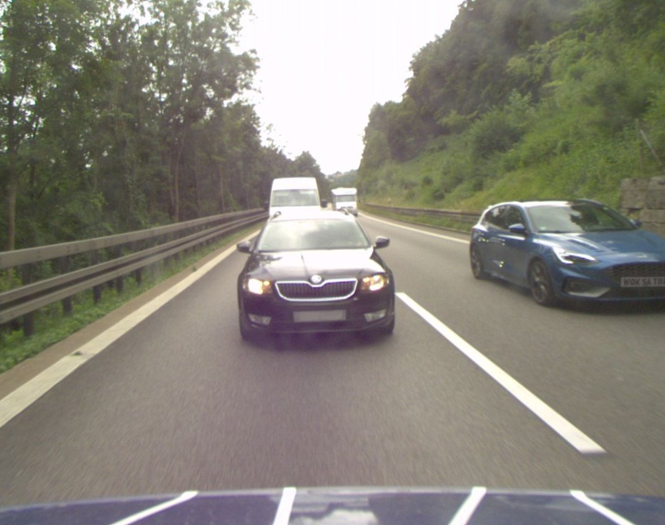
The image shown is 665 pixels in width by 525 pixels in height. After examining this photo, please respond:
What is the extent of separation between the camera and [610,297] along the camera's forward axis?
9.13 m

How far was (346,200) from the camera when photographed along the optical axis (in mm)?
52947

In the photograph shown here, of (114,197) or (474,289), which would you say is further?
(114,197)

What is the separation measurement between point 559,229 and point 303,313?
15.7 ft

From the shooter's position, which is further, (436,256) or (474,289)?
(436,256)

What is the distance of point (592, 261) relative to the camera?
8.81 meters

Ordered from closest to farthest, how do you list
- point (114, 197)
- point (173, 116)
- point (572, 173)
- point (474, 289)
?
point (474, 289) < point (572, 173) < point (114, 197) < point (173, 116)

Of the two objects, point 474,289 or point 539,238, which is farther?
point 474,289

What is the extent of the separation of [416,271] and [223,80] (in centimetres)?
2561

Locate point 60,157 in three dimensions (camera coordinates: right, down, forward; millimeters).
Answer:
(-10720, -4093, 20840)

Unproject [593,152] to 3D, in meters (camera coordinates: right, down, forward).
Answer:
(8.70, -3.78, 19.43)

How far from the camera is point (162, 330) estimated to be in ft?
25.5

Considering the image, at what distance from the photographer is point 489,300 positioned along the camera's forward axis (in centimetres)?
920

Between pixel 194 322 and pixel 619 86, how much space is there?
674 inches

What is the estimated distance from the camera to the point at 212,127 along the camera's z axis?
41.9m

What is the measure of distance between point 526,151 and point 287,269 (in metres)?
26.5

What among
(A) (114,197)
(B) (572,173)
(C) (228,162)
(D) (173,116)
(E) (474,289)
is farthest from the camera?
(C) (228,162)

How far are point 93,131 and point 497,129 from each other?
80.1ft

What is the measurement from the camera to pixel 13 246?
16.5m

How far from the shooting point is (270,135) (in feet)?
256

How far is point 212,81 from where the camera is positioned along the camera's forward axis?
3679 centimetres

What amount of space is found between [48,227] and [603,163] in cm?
2064

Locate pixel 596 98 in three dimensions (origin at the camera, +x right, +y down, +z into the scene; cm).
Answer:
(916, -581, 2000)
